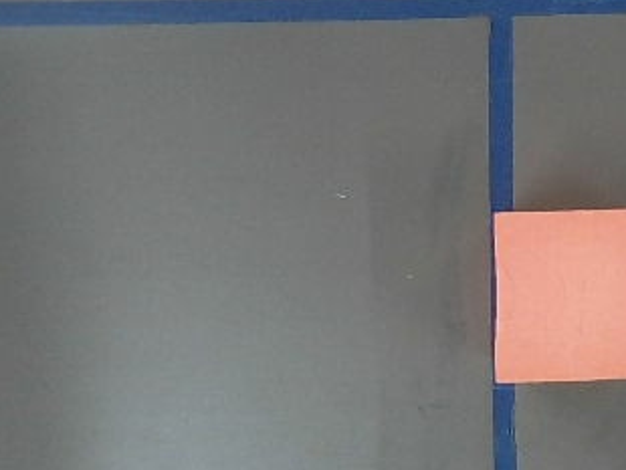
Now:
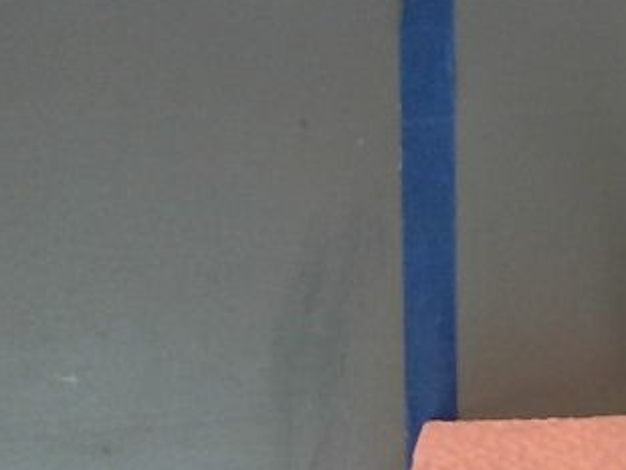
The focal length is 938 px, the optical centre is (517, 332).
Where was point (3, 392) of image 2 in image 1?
[310, 203]
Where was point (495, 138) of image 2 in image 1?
[529, 88]
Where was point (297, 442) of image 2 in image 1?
[440, 226]
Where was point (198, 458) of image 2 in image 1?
[396, 233]
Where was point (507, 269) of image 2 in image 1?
[535, 146]
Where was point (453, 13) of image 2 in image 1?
[511, 34]
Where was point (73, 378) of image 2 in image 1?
[342, 196]
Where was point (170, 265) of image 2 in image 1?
[386, 145]
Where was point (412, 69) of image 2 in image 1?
[494, 59]
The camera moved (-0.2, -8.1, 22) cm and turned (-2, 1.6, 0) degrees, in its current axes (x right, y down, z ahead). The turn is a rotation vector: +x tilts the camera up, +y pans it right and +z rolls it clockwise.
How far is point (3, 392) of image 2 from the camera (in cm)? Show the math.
Same point in image 1: (310, 203)
Lens distortion: small
With the camera's turn undone = (310, 203) rotated by (2, -1.6, 0) degrees = (281, 168)
Disparity in x = 281 − 3 = 278 px
Pixels from centre = 281 − 517 = -236 px
Depth = (focal length × move right − pixels from centre × move ahead) ÷ disparity = (938 × (-0.2) − (-236) × 22) ÷ 278 = (-187.6 − (-5192)) ÷ 278 = 5004.4 ÷ 278 = 18.0 cm
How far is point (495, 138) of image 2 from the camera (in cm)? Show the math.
Same point in image 1: (529, 88)
Lens distortion: small
With the camera's turn undone = (529, 88) rotated by (2, -1.6, 0) degrees = (503, 53)
Disparity in y = 53 − 138 = -85 px
Pixels from centre = 53 − 332 = -279 px
Depth = (focal length × move down − pixels from centre × move ahead) ÷ disparity = (938 × (-8.1) − (-279) × 22) ÷ (-85) = (-7597.8 − (-6138)) ÷ (-85) = -1459.8 ÷ (-85) = 17.2 cm
